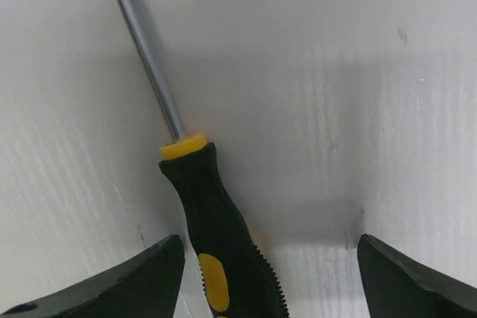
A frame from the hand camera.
Query: What direction, left or right, puts the gripper in line with the screwdriver?
a: left
b: right
Result: a
Query: At what distance from the camera does the screwdriver appear?
a: 5 inches
b: 11 inches
Result: a
